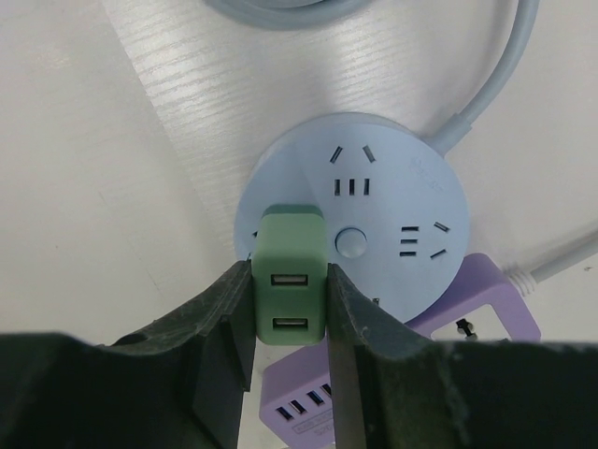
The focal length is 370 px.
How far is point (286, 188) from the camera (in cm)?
15.8
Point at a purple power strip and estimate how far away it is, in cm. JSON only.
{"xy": [480, 284], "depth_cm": 18.0}
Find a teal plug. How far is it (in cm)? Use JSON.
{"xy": [290, 259], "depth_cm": 13.0}
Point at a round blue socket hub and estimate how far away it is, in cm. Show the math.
Location: (389, 196)
Edges: (256, 166), (465, 248)
Size in pixels = √((465 − 256)² + (248 − 166)²) = 225 px
True size ≈ 10.2 cm
Distance from the camera = focal length × true size ÷ size in pixels = 370 × 10.2 ÷ 225 = 16.8 cm
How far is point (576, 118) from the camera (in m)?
0.17
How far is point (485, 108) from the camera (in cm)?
17.1
